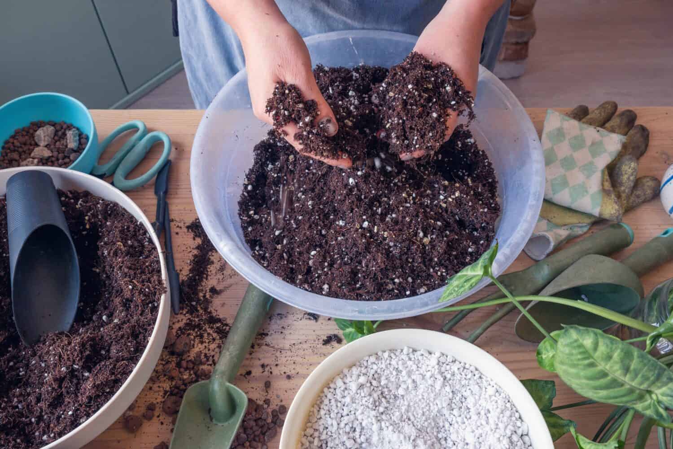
Judging by eye, the gardening glove seen at (x=588, y=173) is 72.0 centimeters from the camera.
The dark plastic scoop seen at (x=40, y=257) sits 62.7 centimeters from the camera.
The translucent plastic bowl seen at (x=244, y=133) has a depth from the camera of 71.1 centimeters.
The direct distance between the dark plastic scoop seen at (x=40, y=257) and the gardening glove seen at (x=588, y=173) works out to 62.3 centimeters.
In camera coordinates, the surface at (x=444, y=64) has a depth of 59.9 centimeters.
